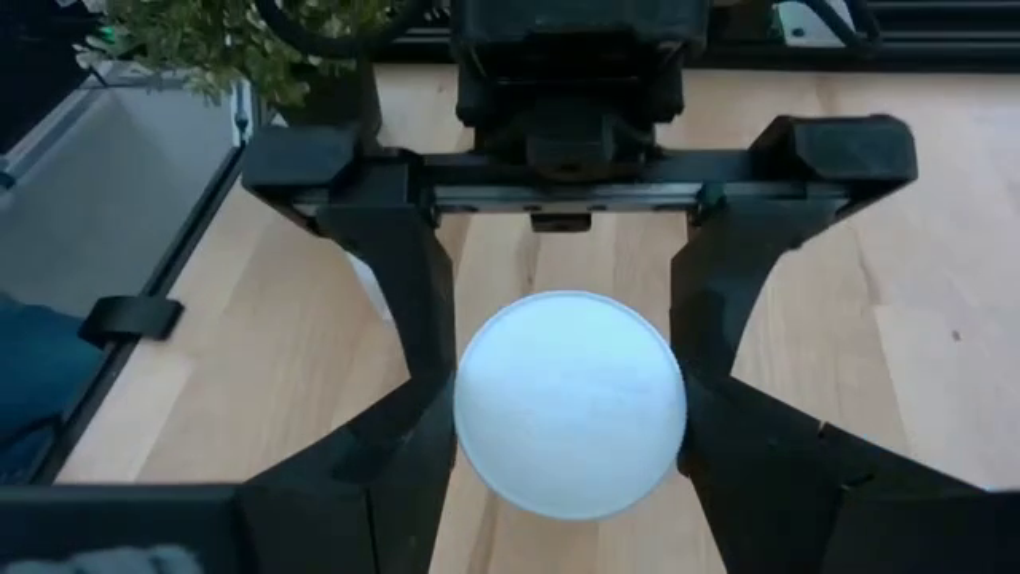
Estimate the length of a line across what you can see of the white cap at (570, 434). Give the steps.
True span ~ 4.3 cm
Edges: (570, 292), (570, 518)
Apparent span = 518 - 292 = 226 px
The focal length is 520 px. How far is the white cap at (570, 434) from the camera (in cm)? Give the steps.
Depth = focal length * true span / apparent span = 520 * 4.3 / 226 = 9.9 cm
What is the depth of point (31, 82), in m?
1.71
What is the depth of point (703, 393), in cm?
8.9
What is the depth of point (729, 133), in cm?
36.1
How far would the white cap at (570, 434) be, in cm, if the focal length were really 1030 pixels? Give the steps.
Depth = focal length * true span / apparent span = 1030 * 4.3 / 226 = 19.6 cm
